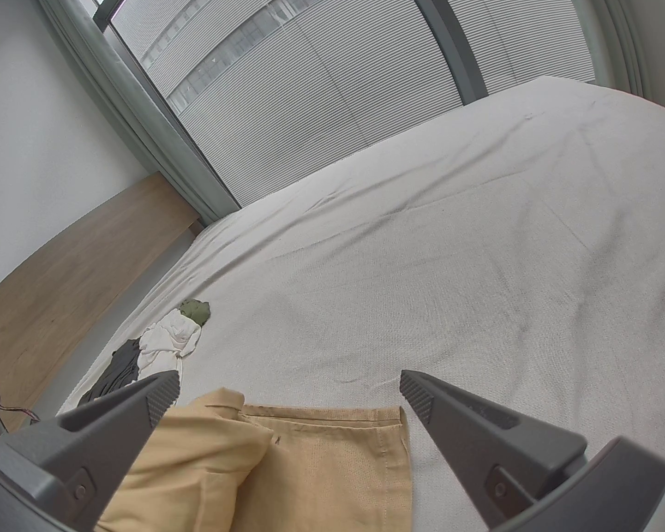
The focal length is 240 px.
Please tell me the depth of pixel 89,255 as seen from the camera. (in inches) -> 27.3 inches.
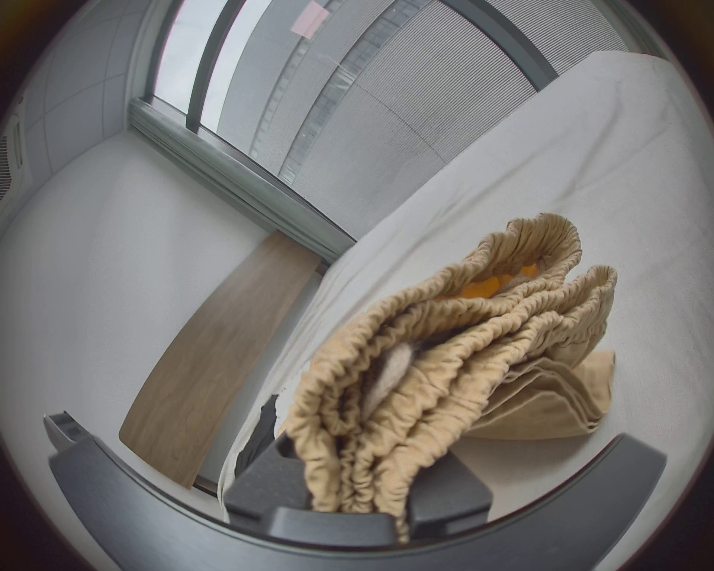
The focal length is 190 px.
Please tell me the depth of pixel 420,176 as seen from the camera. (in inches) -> 33.8 inches.
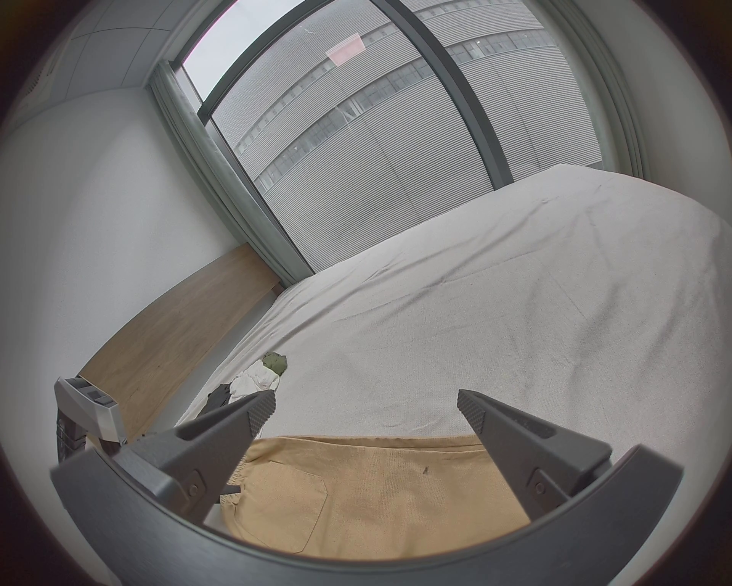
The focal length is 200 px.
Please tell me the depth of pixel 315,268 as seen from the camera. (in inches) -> 56.6 inches.
